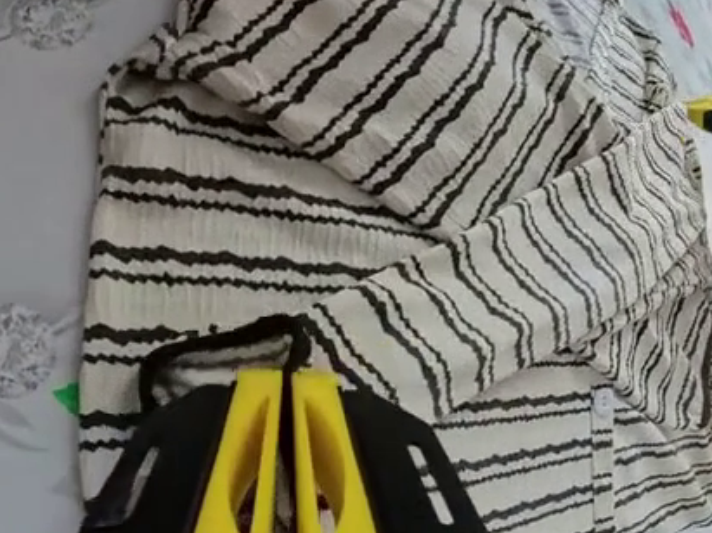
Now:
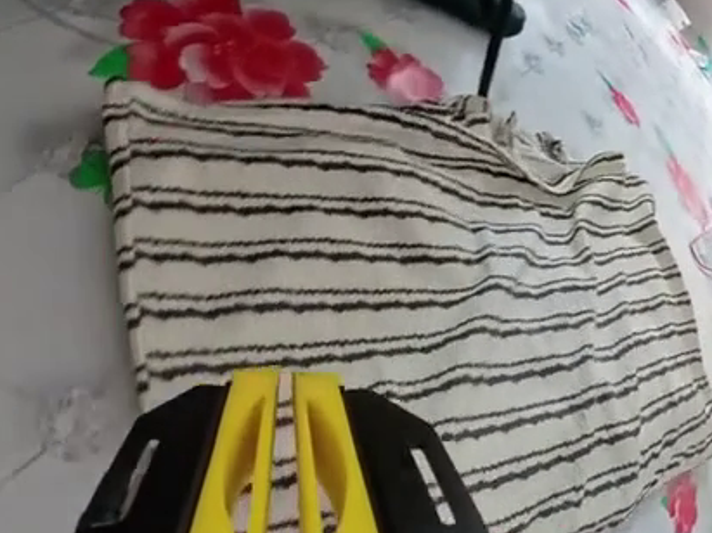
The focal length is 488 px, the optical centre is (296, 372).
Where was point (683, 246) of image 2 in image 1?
out of view
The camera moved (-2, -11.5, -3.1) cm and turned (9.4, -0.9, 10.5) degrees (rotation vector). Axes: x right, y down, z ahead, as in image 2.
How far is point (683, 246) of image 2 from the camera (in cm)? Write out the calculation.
In image 1: out of view, so can't triangulate
Depth by eye ≈ 51.8 cm
